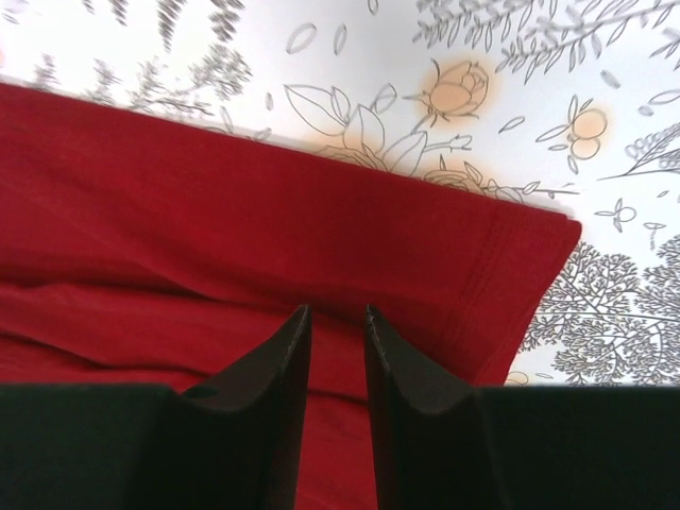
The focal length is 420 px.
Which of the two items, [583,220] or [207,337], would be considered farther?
[207,337]

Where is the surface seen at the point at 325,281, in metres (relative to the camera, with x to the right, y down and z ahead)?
(-0.006, 0.009, 0.183)

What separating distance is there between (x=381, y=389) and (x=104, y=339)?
0.196 meters

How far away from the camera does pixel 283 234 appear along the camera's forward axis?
0.176 m

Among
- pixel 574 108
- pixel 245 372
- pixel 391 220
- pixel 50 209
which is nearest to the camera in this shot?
pixel 245 372

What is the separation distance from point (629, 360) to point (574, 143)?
0.333ft

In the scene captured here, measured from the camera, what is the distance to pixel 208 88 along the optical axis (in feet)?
0.510

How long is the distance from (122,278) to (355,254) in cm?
12.4

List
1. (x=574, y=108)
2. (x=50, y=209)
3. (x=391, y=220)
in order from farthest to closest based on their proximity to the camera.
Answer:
(x=50, y=209), (x=391, y=220), (x=574, y=108)

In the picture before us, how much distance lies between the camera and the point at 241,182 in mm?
168

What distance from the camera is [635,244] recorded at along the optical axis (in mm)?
153

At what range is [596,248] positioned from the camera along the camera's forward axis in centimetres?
15.7

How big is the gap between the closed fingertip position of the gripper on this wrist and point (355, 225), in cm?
3.8

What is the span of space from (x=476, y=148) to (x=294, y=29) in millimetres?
75

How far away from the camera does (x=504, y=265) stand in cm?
16.1

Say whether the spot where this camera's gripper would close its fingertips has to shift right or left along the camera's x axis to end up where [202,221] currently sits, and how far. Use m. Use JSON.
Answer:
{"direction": "left", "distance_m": 0.059}

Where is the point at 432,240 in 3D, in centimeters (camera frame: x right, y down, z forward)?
(3.6, -0.7, 16.3)

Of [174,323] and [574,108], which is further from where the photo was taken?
[174,323]

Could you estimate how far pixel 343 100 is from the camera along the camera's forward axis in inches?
5.84

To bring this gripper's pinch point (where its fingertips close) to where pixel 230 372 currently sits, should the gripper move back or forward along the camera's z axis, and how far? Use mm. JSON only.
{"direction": "back", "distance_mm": 61}

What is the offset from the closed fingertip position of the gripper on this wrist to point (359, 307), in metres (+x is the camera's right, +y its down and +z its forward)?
(0.010, 0.002, 0.039)

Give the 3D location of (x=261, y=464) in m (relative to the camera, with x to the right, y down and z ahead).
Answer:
(-0.012, 0.030, 0.061)

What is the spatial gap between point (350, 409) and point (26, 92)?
0.670 feet

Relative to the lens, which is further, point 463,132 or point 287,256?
point 287,256

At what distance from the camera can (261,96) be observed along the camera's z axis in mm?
153

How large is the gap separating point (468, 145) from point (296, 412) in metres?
0.106

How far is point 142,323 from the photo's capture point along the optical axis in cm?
21.5
